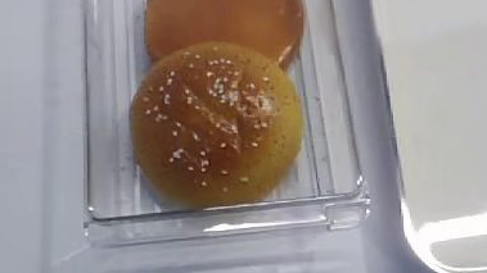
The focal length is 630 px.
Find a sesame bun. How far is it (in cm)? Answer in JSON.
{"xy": [215, 108], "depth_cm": 31.5}
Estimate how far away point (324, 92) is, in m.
0.363
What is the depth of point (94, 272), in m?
0.334
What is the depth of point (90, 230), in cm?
34.2
